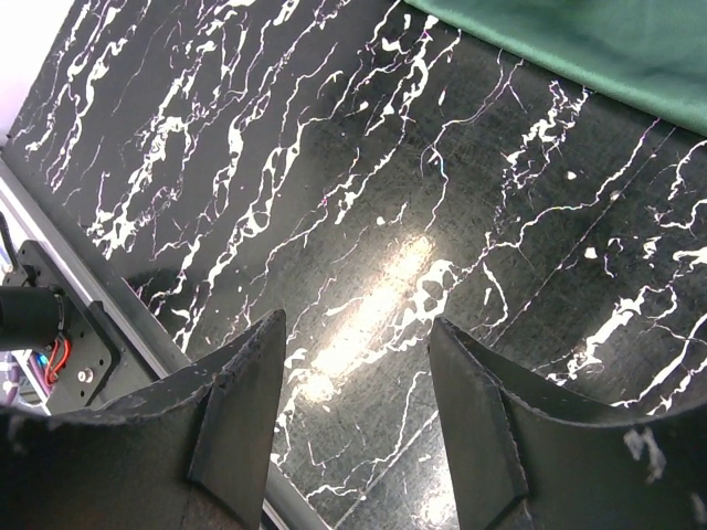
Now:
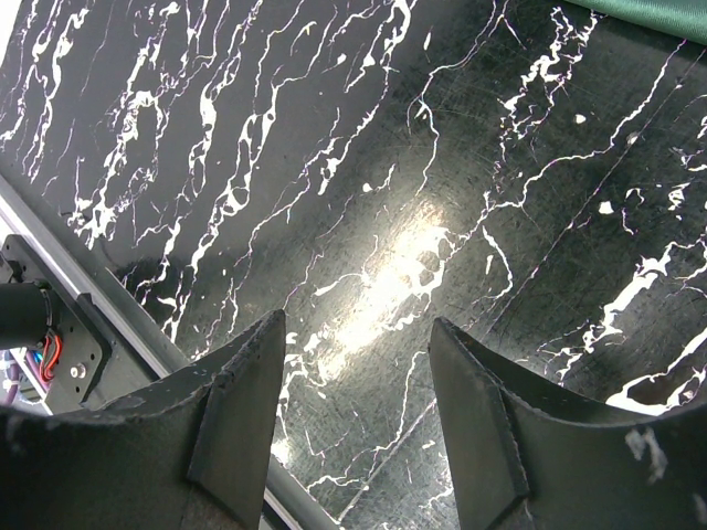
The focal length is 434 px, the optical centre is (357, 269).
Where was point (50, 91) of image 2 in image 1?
[81, 109]
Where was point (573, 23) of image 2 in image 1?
[568, 95]
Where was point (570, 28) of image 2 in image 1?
[565, 99]
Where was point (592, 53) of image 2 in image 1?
[583, 121]
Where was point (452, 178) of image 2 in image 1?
[458, 218]
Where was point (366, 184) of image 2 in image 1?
[379, 218]
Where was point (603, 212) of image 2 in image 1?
[588, 256]
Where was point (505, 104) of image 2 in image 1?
[507, 157]
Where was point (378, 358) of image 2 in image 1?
[382, 376]
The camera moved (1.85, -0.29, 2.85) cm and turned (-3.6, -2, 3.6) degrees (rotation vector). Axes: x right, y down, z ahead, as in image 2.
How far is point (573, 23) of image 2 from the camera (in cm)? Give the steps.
Same point in image 1: (568, 95)
Lens distortion: small
With the camera's turn undone = (568, 95) rotated by (3.6, 2, -3.6) degrees = (581, 45)
Shift in y = 45 − 23 = 22 px
Pixels from centre = 45 − 269 = -224 px
Depth = (focal length × move down − pixels from centre × move ahead) ÷ shift = (434 × (-0.29) − (-224) × 2.85) ÷ 22 = (-125.86 − (-638.4)) ÷ 22 = 512.54 ÷ 22 = 23.3 cm
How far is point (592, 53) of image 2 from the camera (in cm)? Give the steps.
Same point in image 1: (583, 121)
Lens distortion: small
With the camera's turn undone = (583, 121) rotated by (3.6, 2, -3.6) degrees = (598, 72)
Shift in y = 72 − 53 = 19 px
Pixels from centre = 72 − 269 = -197 px
Depth = (focal length × move down − pixels from centre × move ahead) ÷ shift = (434 × (-0.29) − (-197) × 2.85) ÷ 19 = (-125.86 − (-561.45)) ÷ 19 = 435.59 ÷ 19 = 22.9 cm
